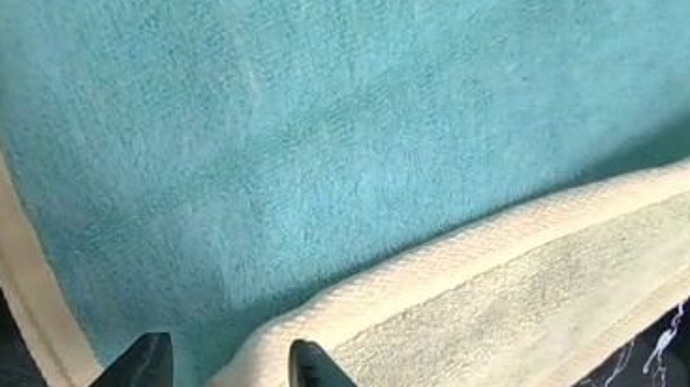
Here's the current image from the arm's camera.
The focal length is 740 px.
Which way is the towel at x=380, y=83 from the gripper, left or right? Right, no doubt.
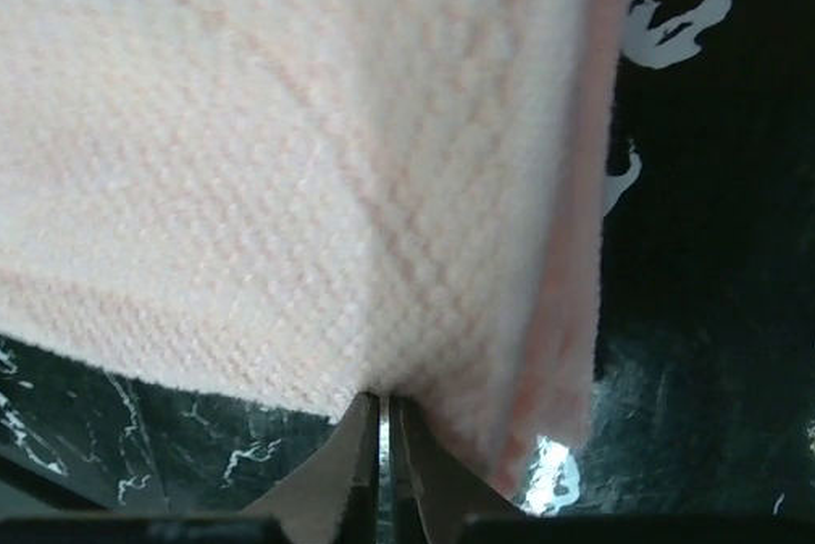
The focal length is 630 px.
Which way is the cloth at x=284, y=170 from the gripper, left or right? Left, no doubt.
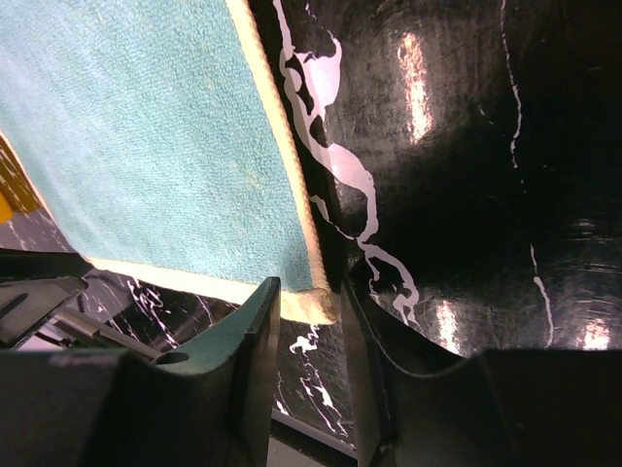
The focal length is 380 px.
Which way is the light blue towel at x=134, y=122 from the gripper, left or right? Left, no doubt.
